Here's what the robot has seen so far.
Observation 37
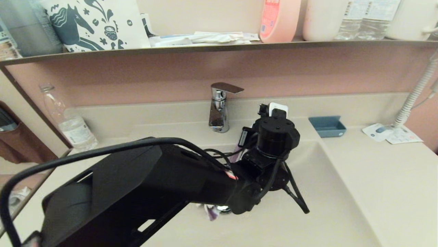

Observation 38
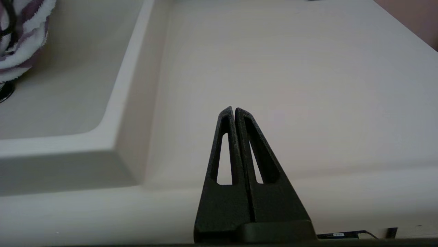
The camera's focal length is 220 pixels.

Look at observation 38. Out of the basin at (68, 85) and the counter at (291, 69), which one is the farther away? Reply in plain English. I'd go with the basin.
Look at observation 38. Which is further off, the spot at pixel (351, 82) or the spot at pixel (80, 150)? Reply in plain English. The farther one is the spot at pixel (351, 82).
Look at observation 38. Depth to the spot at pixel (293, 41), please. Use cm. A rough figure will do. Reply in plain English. I'd estimate 32 centimeters.
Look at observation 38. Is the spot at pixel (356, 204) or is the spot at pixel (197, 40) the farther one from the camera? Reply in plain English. The spot at pixel (197, 40), I'd say.
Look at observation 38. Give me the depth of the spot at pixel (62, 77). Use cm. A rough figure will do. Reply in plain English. About 35 centimeters.
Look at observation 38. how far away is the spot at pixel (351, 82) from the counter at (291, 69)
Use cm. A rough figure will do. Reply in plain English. Estimated: 7 centimeters.
